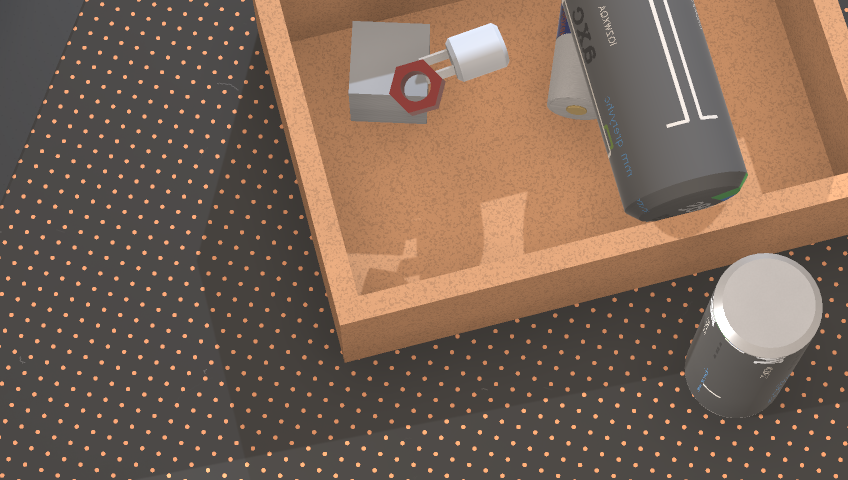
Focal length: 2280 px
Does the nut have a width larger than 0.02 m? Yes
